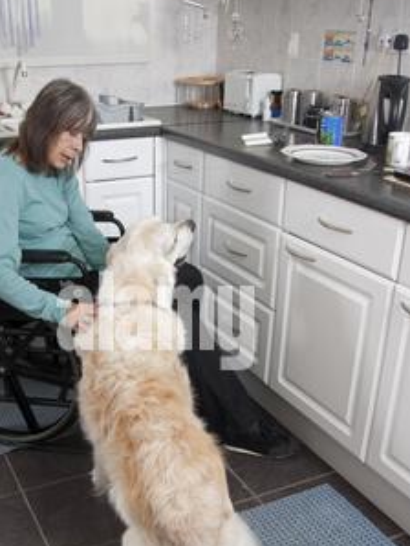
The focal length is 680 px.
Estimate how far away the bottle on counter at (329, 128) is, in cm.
251.9
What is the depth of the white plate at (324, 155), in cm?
236.1
